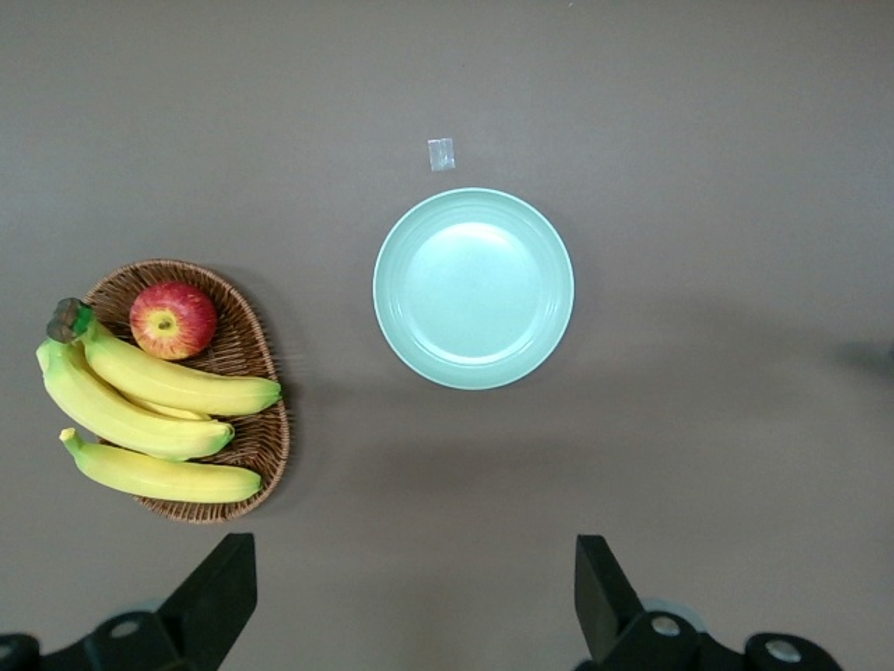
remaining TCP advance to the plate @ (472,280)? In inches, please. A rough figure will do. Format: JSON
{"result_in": 16}
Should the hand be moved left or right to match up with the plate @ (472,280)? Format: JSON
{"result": "right"}
